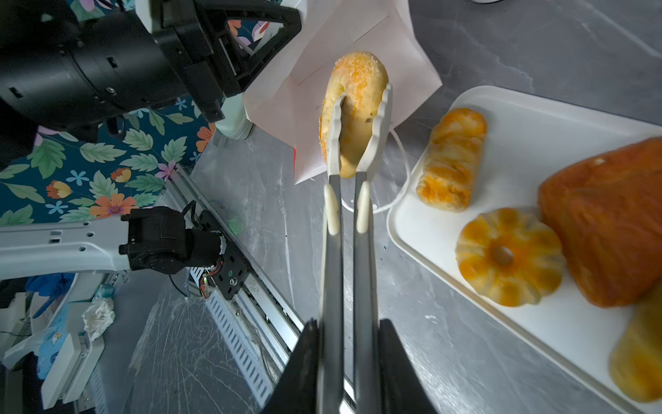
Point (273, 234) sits 41.4 centimeters from the camera.
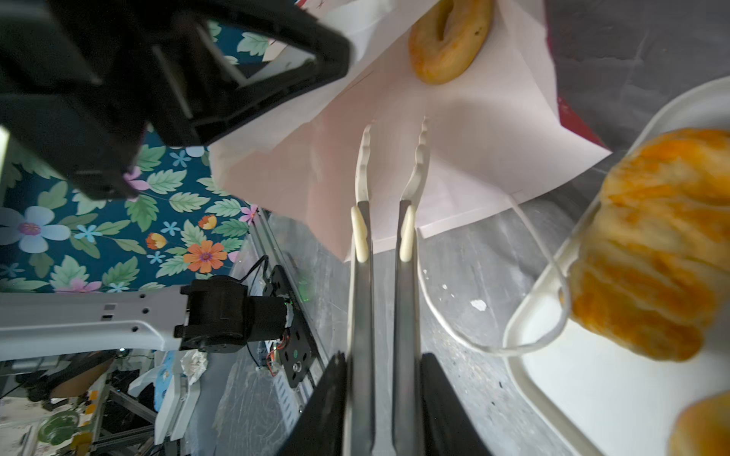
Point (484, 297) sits 22.3 centimeters from the camera.
